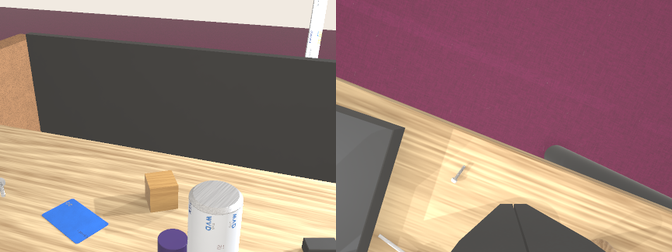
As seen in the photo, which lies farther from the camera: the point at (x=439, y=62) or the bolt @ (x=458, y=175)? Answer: point at (x=439, y=62)
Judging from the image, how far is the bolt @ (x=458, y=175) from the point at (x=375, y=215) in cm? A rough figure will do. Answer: 9
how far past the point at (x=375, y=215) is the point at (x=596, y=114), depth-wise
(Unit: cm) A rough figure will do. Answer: 67
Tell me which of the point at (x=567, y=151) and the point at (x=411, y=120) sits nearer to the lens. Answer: point at (x=411, y=120)
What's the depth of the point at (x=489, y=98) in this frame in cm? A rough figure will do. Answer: 85
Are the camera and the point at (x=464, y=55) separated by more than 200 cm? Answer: no
